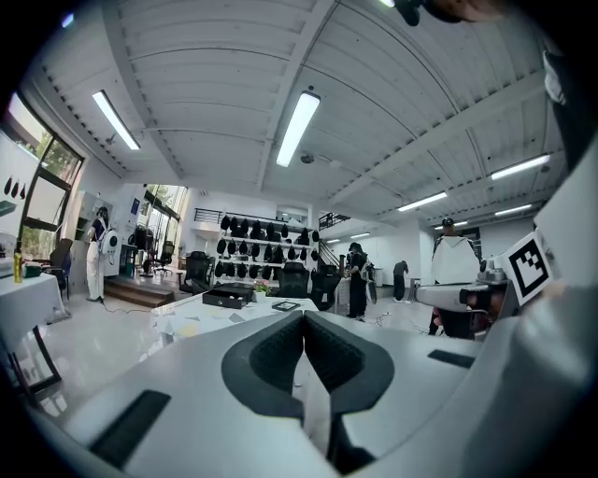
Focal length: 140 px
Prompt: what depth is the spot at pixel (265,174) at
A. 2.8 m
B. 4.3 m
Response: A. 2.8 m

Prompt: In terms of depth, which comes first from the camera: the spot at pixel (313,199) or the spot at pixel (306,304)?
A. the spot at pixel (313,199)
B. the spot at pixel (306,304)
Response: B. the spot at pixel (306,304)

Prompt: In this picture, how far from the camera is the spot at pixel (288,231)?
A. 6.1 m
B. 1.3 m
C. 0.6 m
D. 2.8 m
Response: D. 2.8 m

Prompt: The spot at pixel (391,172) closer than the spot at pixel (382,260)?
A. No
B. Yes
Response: B. Yes

